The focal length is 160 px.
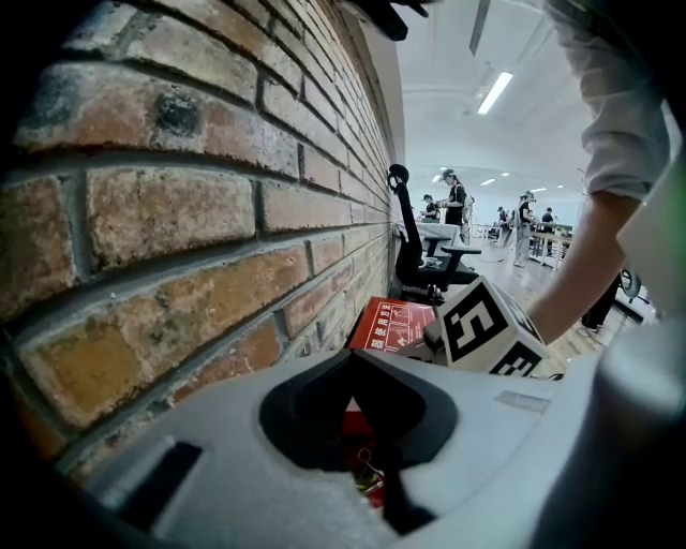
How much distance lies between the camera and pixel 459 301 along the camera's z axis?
0.429ft

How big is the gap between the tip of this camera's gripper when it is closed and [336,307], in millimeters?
188

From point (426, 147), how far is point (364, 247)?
12.903 feet

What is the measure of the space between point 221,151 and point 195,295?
99 mm

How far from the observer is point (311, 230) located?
20.6 cm

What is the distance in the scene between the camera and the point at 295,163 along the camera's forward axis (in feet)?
0.523

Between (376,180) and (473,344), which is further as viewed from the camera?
(376,180)

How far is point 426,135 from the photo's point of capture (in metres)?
2.622

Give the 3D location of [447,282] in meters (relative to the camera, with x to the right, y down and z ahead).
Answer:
(0.679, 0.079, 0.982)

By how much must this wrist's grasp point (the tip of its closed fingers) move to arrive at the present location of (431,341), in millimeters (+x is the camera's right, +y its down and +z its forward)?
(75, 16, 30)

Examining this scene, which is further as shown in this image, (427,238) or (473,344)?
(427,238)

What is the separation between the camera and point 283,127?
13.1cm

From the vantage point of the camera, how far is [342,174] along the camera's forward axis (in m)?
0.290

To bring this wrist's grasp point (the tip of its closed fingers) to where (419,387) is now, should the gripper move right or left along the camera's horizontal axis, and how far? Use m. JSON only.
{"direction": "right", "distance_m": 0.025}

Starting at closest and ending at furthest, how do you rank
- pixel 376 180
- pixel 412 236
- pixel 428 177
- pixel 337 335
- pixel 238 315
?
pixel 238 315, pixel 337 335, pixel 376 180, pixel 412 236, pixel 428 177

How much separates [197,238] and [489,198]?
5690mm

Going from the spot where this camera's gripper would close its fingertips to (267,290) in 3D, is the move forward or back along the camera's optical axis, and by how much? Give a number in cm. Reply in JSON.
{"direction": "forward", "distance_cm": 2.8}

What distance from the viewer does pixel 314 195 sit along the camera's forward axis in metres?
0.204

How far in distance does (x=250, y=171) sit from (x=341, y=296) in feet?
0.850

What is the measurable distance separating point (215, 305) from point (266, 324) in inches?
2.17

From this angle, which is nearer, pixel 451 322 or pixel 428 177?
pixel 451 322

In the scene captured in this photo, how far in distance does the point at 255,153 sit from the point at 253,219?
0.189ft

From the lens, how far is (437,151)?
9.305 feet

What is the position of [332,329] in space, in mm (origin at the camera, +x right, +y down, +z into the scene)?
(-24, 107, 284)

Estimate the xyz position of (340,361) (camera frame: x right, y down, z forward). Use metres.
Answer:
(-0.004, 0.055, 0.091)

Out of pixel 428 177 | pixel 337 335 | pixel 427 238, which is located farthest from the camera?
pixel 428 177

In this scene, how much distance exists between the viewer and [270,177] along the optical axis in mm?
130
